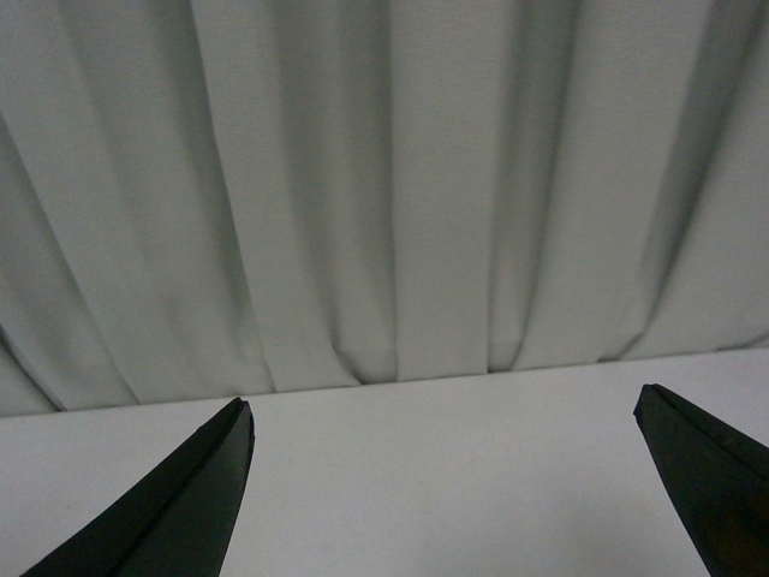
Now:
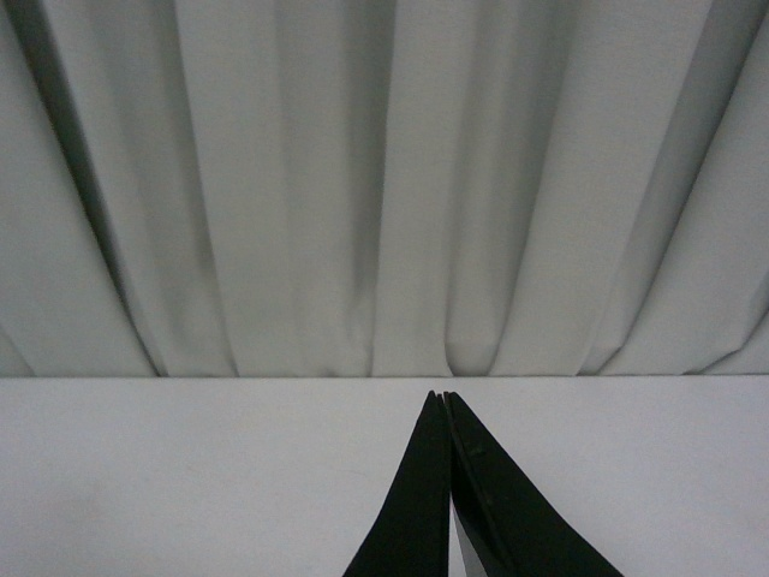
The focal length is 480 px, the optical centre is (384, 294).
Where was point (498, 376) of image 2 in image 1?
[405, 380]
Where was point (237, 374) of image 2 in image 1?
[137, 402]
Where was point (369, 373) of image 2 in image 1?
[273, 389]
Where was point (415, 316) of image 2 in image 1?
[299, 327]
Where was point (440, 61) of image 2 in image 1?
[253, 65]
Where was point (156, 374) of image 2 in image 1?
[55, 409]
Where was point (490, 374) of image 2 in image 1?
[397, 379]
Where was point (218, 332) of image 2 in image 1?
[105, 361]
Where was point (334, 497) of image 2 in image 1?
hidden
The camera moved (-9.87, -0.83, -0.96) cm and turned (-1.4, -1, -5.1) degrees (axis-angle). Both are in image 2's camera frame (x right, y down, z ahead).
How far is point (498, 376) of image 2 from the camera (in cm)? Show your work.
In image 1: (405, 380)
Lens distortion: small
With the camera's turn undone = (405, 380) rotated by (1.4, 1, 5.1) degrees = (406, 370)
Disparity in x = 406 − 498 = -92 px
Pixels from centre = 406 − 384 = 22 px
Depth = (focal length × move right − pixels from centre × move ahead) ÷ disparity = (480 × (-9.87) − 22 × (-0.96)) ÷ (-92) = (-4737.6 − (-21.12)) ÷ (-92) = -4716.48 ÷ (-92) = 51.3 cm
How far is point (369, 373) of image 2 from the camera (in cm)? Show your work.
In image 1: (273, 389)
Lens distortion: small
With the camera's turn undone = (273, 389) rotated by (1.4, 1, 5.1) degrees = (275, 367)
Disparity in x = 275 − 369 = -94 px
Pixels from centre = 275 − 384 = -109 px
Depth = (focal length × move right − pixels from centre × move ahead) ÷ disparity = (480 × (-9.87) − (-109) × (-0.96)) ÷ (-94) = (-4737.6 − 104.64) ÷ (-94) = -4842.24 ÷ (-94) = 51.5 cm
